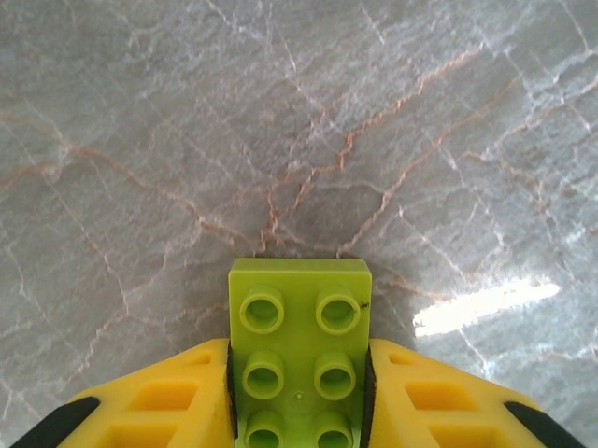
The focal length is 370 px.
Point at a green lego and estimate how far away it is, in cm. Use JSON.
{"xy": [300, 312], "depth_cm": 8.1}
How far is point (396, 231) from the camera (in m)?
0.090
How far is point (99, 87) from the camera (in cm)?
8.4
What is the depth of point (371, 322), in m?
0.094
